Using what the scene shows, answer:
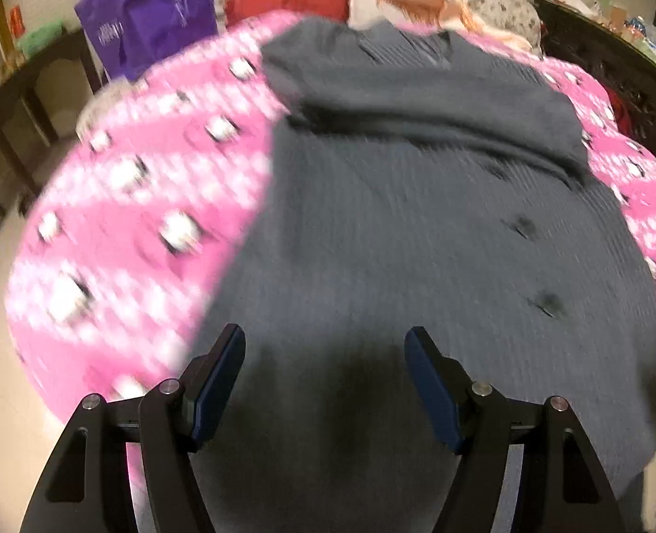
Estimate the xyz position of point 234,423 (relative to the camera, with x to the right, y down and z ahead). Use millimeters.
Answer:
(-49, 83, 131)

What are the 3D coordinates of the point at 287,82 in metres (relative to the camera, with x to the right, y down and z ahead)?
(-0.045, -0.208, 0.278)

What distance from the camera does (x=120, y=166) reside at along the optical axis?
0.242 meters

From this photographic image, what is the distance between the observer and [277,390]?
0.463 ft

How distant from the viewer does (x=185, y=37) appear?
0.458 meters

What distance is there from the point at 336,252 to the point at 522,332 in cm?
13.5

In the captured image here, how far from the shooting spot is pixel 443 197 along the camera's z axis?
211 millimetres

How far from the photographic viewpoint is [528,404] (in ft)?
0.225

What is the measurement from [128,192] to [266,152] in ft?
0.471

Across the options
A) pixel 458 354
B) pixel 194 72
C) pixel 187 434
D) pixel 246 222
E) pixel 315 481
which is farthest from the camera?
pixel 194 72

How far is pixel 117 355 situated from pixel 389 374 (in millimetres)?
175

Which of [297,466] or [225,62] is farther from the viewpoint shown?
[225,62]

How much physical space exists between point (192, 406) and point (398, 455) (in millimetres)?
111

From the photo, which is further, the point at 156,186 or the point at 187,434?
the point at 156,186

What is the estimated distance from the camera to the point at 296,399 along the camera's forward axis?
0.456 feet

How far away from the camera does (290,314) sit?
163 mm

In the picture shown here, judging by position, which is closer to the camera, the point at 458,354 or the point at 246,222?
the point at 458,354

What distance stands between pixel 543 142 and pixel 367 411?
32.6 centimetres

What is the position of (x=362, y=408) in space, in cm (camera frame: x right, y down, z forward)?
(1.8, 7.4, 13.7)

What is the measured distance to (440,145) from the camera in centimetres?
24.2

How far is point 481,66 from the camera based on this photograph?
29.6cm

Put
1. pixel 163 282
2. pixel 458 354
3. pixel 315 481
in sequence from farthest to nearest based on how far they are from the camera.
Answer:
1. pixel 163 282
2. pixel 458 354
3. pixel 315 481

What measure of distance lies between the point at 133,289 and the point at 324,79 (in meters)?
0.279
